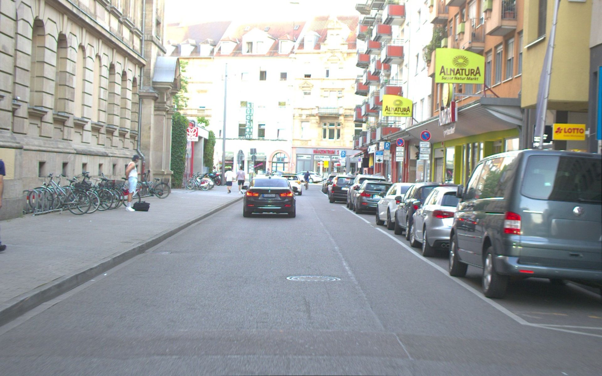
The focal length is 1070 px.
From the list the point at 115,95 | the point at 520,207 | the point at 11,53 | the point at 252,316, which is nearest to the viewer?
the point at 252,316

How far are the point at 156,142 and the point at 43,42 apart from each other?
21352 mm

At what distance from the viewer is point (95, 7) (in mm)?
39571

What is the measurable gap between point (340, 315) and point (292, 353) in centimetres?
257

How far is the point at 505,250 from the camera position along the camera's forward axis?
13.7 meters

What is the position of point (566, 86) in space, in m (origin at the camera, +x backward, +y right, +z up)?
(-27.20, 6.78, 2.45)

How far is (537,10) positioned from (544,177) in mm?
17765

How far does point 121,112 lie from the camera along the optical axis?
154 feet

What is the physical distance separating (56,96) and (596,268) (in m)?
23.9

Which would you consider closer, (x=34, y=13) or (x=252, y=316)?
(x=252, y=316)

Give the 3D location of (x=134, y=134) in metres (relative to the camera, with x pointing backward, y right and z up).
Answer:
(-49.99, -7.67, 2.30)

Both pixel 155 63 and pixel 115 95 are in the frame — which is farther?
pixel 155 63

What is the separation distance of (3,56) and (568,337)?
61.0 feet

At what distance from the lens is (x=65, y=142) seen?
35067 millimetres

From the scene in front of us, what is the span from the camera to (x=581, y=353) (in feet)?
32.9

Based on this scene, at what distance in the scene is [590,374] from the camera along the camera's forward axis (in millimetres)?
8768

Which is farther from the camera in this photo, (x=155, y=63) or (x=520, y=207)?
(x=155, y=63)

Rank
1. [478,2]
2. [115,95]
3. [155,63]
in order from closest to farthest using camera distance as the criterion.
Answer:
[115,95] < [478,2] < [155,63]

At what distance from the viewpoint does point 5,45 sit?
85.4 ft

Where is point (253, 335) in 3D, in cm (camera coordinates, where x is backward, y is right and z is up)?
(-1012, -43, -142)

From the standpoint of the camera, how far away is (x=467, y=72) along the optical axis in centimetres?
3520

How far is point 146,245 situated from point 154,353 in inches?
467

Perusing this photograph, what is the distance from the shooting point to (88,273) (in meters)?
15.0
